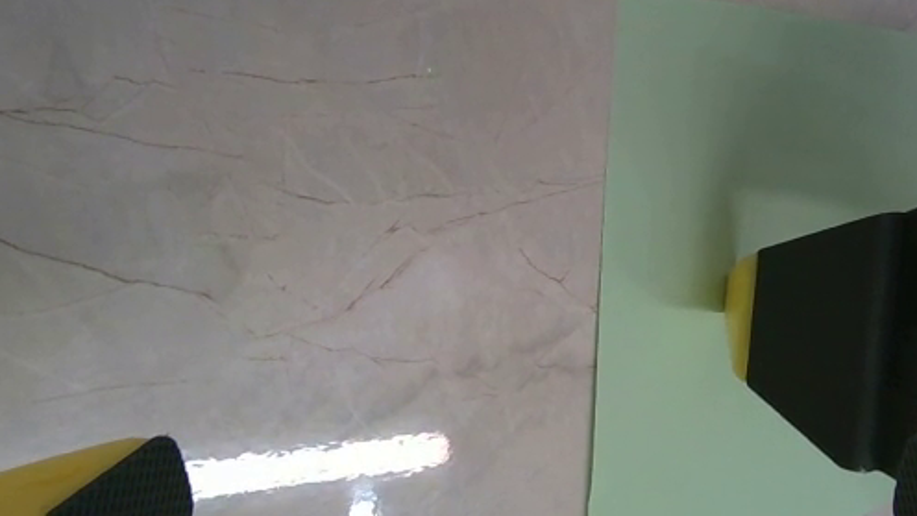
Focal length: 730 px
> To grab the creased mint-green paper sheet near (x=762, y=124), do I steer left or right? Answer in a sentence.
In the photo, the creased mint-green paper sheet near (x=762, y=124) is found to the right of the gripper.
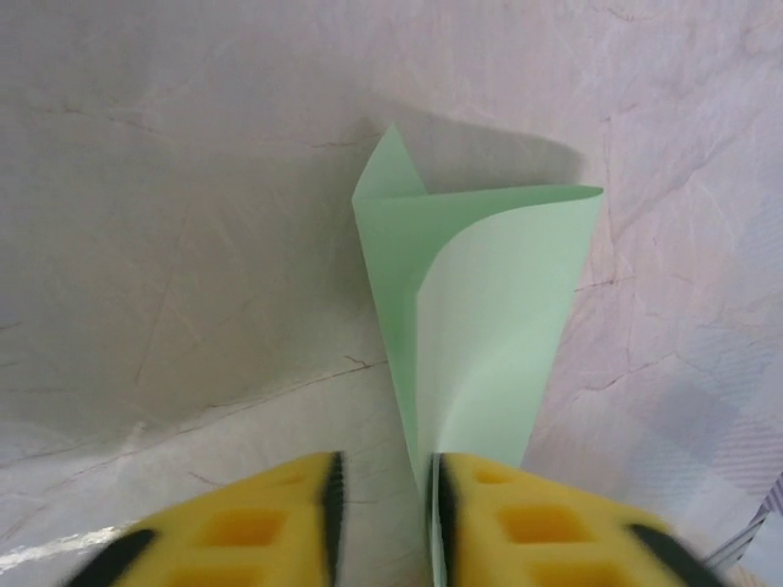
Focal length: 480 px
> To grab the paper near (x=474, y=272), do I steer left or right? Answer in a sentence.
In the photo, the paper near (x=474, y=272) is found to the right of the gripper.
